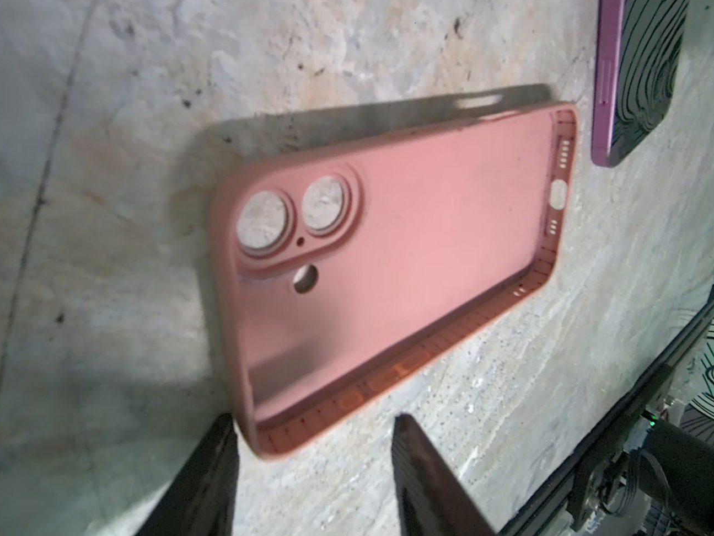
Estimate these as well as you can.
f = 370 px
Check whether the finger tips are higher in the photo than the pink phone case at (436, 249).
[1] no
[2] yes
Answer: 1
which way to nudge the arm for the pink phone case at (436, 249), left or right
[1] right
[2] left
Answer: 1
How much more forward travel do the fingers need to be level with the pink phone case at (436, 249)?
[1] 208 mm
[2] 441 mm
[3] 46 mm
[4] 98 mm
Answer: 3
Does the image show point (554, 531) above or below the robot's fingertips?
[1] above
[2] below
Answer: 2
